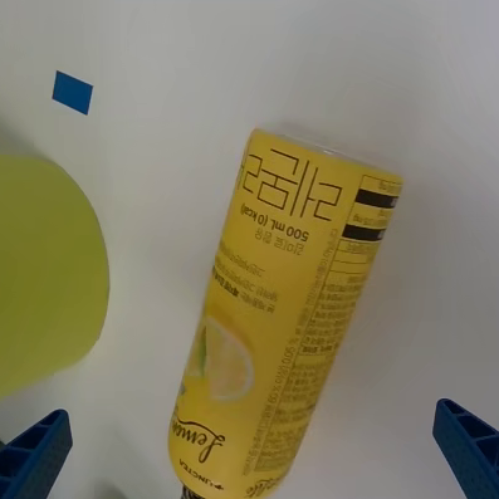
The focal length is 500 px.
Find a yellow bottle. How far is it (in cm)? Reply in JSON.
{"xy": [283, 326], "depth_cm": 18.9}
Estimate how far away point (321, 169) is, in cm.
17.0
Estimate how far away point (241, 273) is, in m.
0.19
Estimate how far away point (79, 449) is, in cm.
36.9
